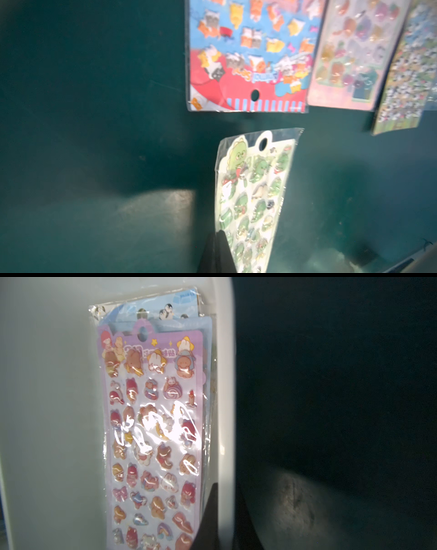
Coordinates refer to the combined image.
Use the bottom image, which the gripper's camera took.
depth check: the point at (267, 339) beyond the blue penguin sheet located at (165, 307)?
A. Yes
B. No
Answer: A
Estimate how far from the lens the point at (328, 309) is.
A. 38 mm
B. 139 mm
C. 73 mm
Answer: B
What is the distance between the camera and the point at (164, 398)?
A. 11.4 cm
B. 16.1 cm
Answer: A
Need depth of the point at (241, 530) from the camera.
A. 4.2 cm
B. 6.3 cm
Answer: B
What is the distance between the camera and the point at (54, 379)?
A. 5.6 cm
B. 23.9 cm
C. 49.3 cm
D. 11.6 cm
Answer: D
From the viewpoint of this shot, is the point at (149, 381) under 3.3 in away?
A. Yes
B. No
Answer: B
